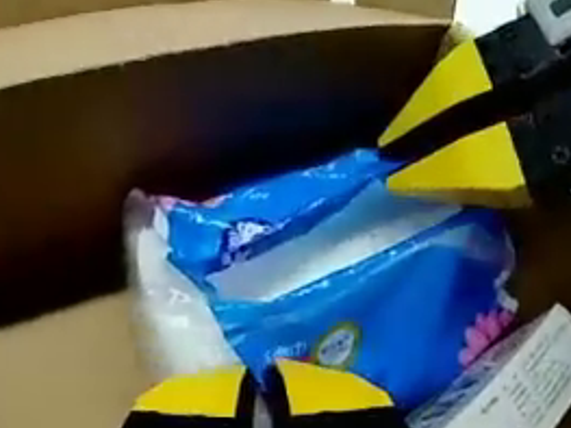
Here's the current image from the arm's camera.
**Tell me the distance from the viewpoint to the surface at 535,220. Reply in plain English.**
Estimated at 15.9cm.

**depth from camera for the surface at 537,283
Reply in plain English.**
I'd estimate 16.1cm.

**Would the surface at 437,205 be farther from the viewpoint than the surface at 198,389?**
yes

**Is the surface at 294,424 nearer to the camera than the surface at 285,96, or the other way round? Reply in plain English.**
That would be the surface at 294,424.

